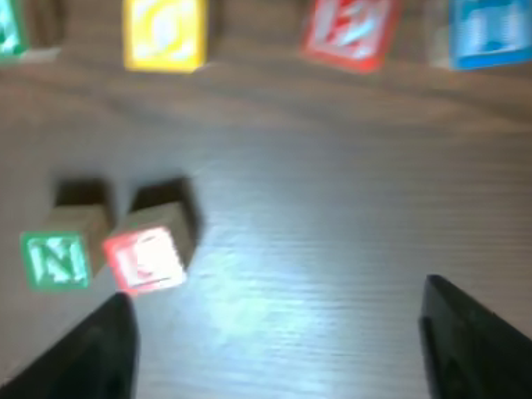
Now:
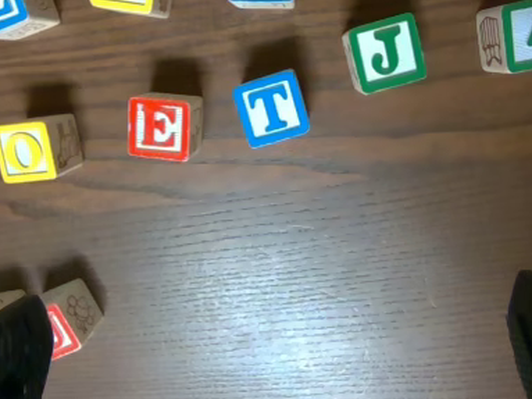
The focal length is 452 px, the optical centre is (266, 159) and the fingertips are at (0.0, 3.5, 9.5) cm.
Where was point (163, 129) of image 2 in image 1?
[349, 29]
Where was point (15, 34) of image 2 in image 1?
out of view
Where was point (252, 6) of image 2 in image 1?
out of view
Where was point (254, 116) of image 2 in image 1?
[465, 30]
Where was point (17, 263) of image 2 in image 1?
[103, 174]
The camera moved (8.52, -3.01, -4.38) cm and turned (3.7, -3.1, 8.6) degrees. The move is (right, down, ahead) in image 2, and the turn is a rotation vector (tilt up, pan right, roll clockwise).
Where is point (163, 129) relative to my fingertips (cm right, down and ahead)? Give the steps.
Same point in image 1: (349, 29)
Lens distortion: small
With the camera's turn undone = (349, 29) rotated by (-3.7, 3.1, -8.6) degrees = (355, 46)
Shift in x = 355 - 163 = 192 px
Pixels from centre = 355 - 266 = 89 px
Depth = (focal length * move right - pixels from centre * move ahead) / shift = (452 * 8.52 - 89 * (-4.38)) / 192 = (3851.04 - (-389.82)) / 192 = 4240.86 / 192 = 22.1 cm
Right of the camera = (x - centre x) * depth / focal length = (163 - 266) * 22.1 / 452 = -5.0 cm
Down from the camera = (y - centre y) * depth / focal length = (129 - 159) * 22.1 / 452 = -1.5 cm
From the fingertips = (right, down, depth) - fingertips = (-5.0, -1.5, 22.1) - (0.0, 3.5, 9.5) = (-5.0, -5.0, 12.6) cm
Between the fingers? no
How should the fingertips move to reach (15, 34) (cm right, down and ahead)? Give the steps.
Same point in image 1: out of view, so can't triangulate
Depth by eye ≈ 22.7 cm
Right of the camera ≈ -12.7 cm
Down from the camera ≈ -6.4 cm
From the fingertips = (right, down, depth) - fingertips = (-12.7, -6.4, 22.7) - (0.0, 3.5, 9.5) = (-12.7, -9.9, 13.2) cm
Between the fingers? no
